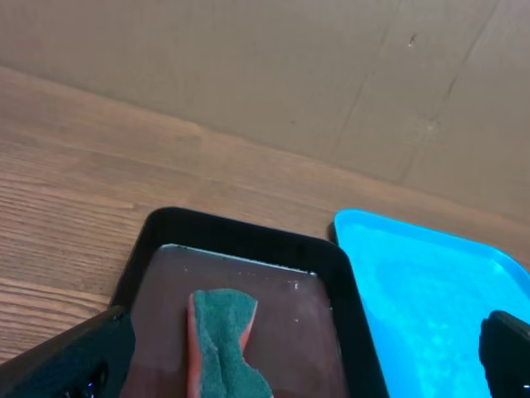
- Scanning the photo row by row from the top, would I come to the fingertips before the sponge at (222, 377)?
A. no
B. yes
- B
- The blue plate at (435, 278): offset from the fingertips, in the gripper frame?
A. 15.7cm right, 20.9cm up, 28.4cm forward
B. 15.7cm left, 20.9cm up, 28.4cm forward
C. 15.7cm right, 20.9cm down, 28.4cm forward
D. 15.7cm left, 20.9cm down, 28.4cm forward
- C
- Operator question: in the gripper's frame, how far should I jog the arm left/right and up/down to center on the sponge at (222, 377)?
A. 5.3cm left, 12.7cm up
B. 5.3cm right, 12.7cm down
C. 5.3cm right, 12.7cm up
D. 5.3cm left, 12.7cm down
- D
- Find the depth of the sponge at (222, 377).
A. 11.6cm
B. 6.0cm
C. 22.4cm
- C
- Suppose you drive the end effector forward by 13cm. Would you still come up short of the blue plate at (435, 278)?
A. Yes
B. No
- A
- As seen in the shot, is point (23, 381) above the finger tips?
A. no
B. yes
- A
